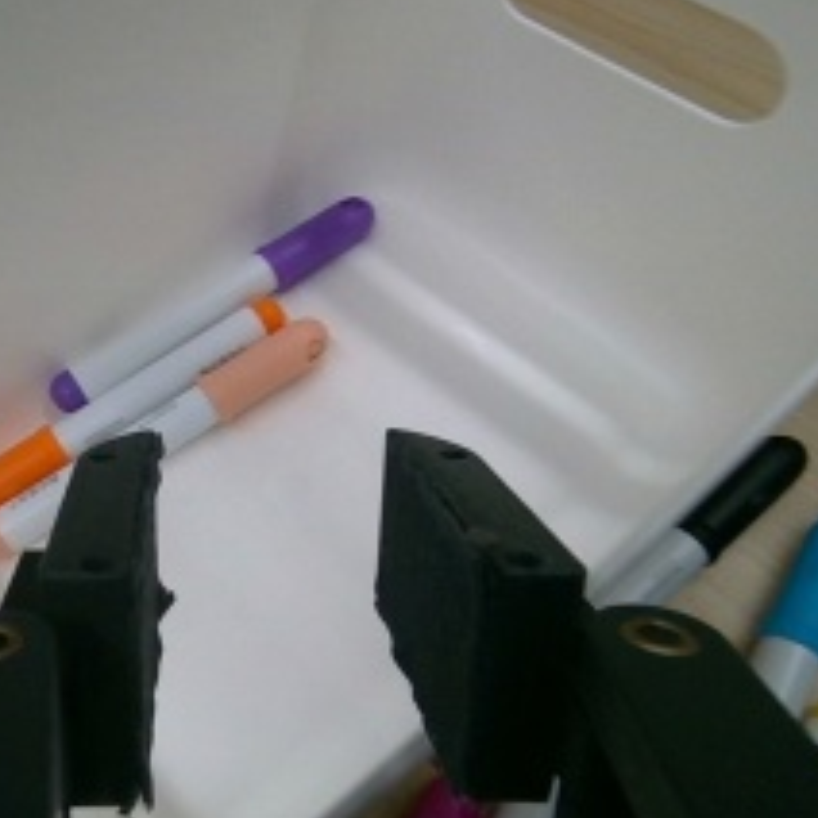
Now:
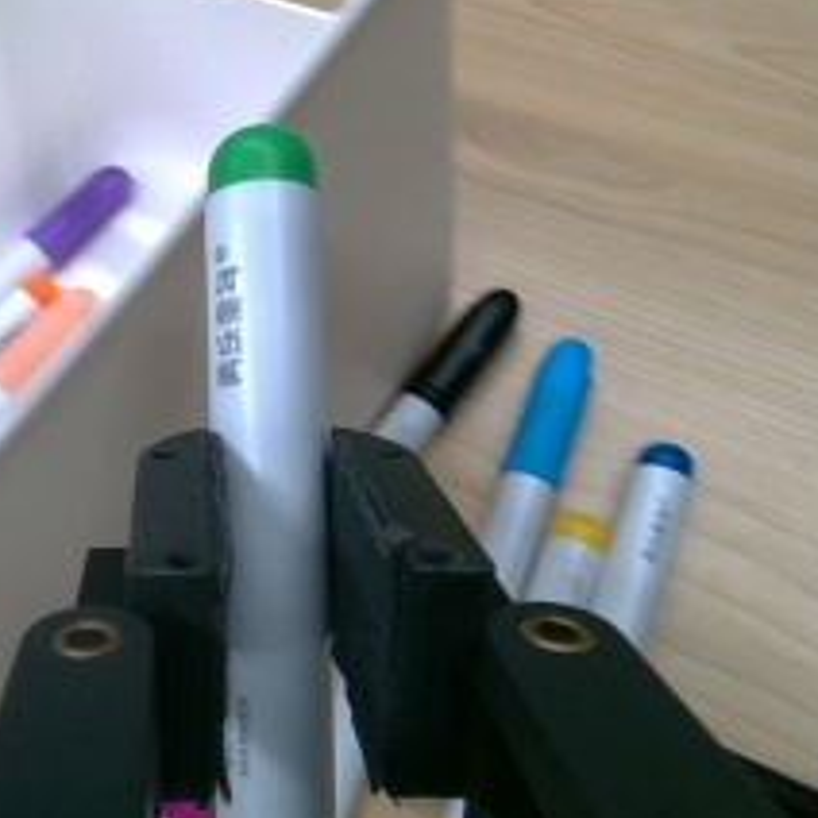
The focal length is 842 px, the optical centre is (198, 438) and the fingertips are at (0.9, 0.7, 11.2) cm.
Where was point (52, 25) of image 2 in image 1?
[357, 42]
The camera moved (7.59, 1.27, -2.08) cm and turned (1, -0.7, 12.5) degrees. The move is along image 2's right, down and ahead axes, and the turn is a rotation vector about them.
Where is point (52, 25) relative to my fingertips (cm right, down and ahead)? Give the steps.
Same point in image 1: (357, 42)
Lens distortion: small
Without the rotation = (357, 42) rotated by (-1, 0.7, -12.5) degrees = (279, 33)
Shift in x = 279 - 52 = 227 px
Pixels from centre = 279 - 198 = 81 px
Depth = (focal length * move right - pixels from centre * move ahead) / shift = (842 * 7.59 - 81 * (-2.08)) / 227 = (6390.78 - (-168.48)) / 227 = 6559.26 / 227 = 28.9 cm
Right of the camera ~ -5.1 cm
Down from the camera ~ -14.3 cm
Offset = (right, down, depth) - fingertips = (-5.1, -14.3, 28.9) - (0.9, 0.7, 11.2) = (-6.0, -15.0, 17.7) cm
Would the fingertips close on that exact spot? no
